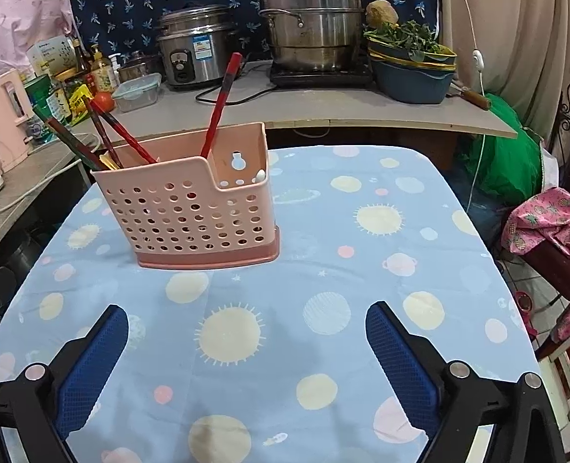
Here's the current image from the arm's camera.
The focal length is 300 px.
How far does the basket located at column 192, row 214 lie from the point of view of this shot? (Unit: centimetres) Close to 29.7 centimetres.
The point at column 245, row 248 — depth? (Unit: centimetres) Around 33.7 centimetres.
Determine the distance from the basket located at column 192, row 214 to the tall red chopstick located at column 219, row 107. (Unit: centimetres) It comes to 11.2 centimetres.
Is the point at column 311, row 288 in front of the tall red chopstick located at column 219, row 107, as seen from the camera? No.
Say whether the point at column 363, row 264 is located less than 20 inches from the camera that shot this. Yes.
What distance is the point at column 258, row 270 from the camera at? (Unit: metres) The camera is 0.339 metres from the point at column 258, row 270.
